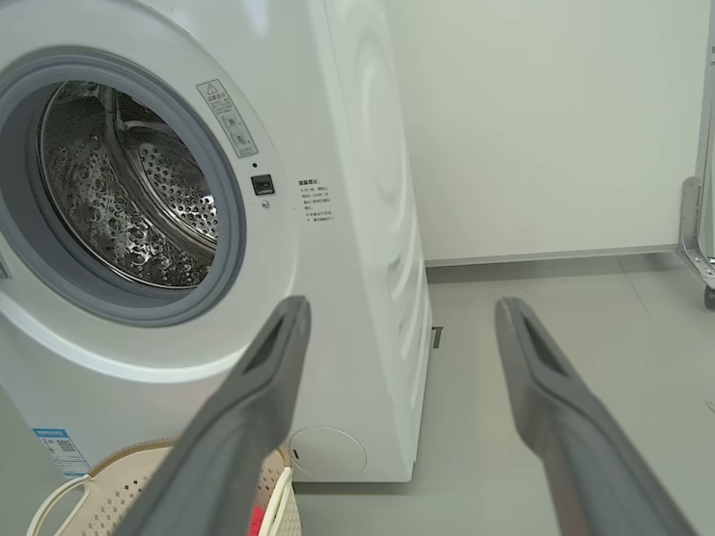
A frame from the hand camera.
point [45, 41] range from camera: 50.8cm
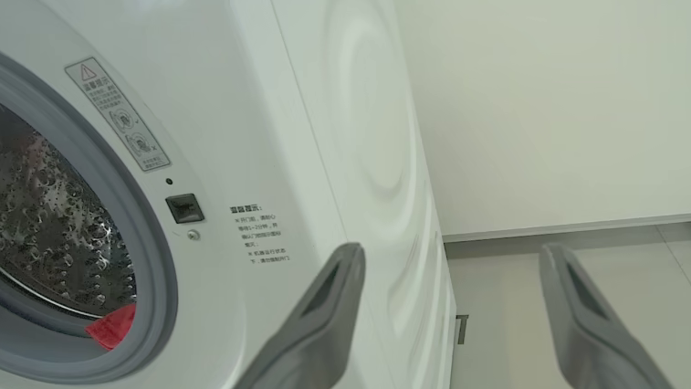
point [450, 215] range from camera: 98.0cm
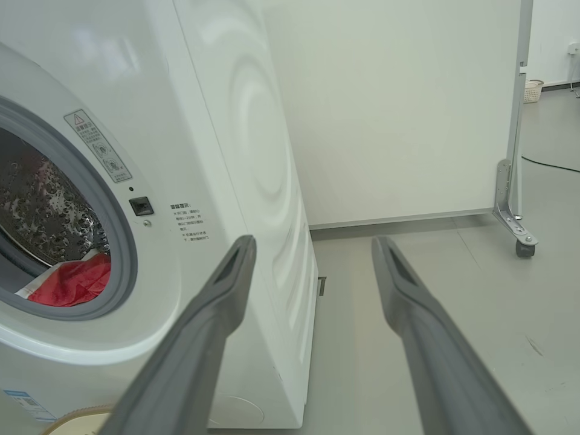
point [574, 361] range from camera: 51.7cm
